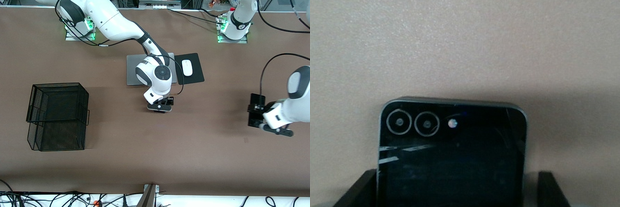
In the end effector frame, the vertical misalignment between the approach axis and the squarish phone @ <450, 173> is 2 centimeters up.
